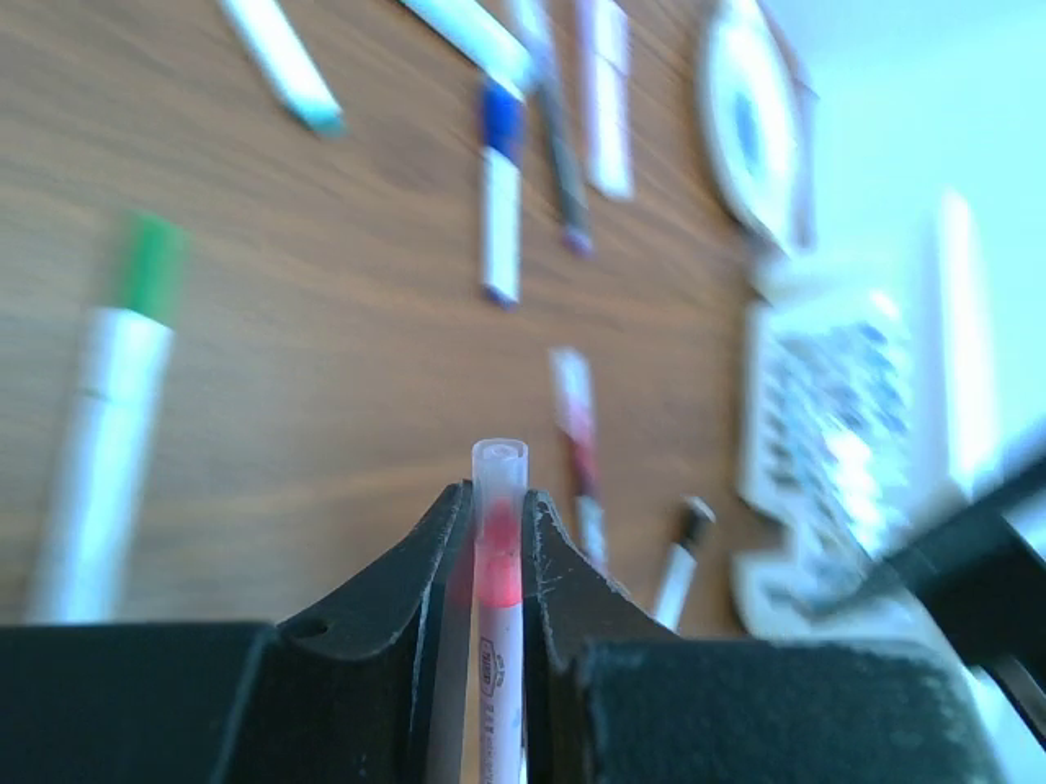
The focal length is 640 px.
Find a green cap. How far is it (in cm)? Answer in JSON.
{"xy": [151, 265], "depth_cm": 18.3}
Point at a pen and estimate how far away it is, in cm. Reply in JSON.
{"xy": [89, 531], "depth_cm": 16.9}
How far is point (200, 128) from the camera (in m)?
0.204
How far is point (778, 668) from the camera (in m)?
0.033
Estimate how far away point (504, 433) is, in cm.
31.0
